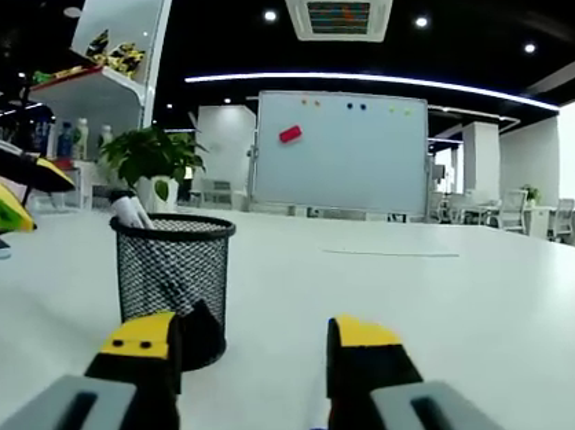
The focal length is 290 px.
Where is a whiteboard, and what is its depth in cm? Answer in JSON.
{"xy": [340, 153], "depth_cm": 137.7}
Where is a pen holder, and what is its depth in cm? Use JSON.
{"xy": [172, 287], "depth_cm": 15.7}
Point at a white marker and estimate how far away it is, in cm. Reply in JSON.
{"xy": [131, 212], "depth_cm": 18.3}
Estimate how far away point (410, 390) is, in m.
0.047
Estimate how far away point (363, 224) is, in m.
0.953
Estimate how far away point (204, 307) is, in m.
0.170
